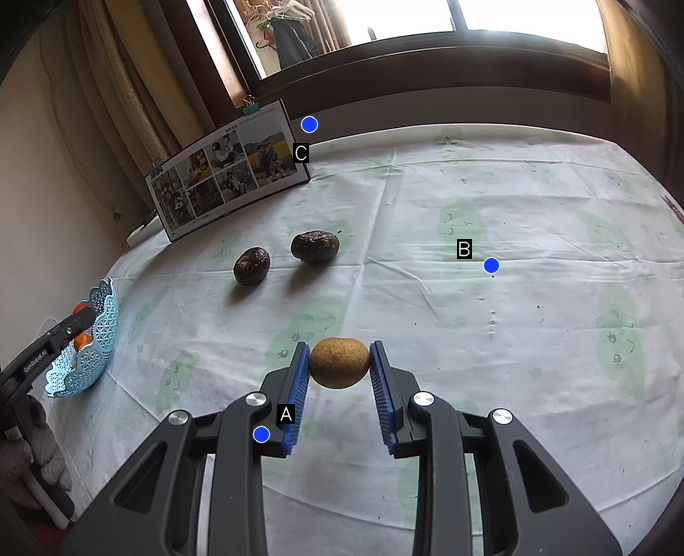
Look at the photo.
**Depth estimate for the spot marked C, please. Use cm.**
Somewhere near 65.9 cm.

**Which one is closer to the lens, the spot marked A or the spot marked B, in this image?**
The spot marked A is nearer the lens.

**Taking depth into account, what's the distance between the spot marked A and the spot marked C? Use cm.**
About 78.0 cm.

